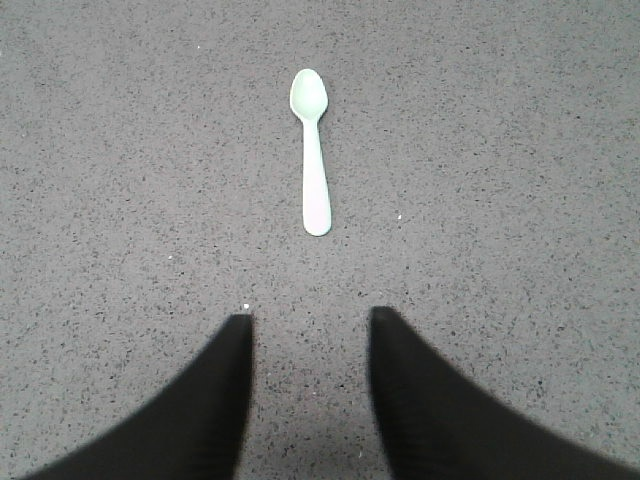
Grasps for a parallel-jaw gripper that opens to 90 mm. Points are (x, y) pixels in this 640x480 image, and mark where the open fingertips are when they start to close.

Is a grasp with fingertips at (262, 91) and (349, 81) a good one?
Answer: No

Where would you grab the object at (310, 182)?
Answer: [[290, 149], [334, 147]]

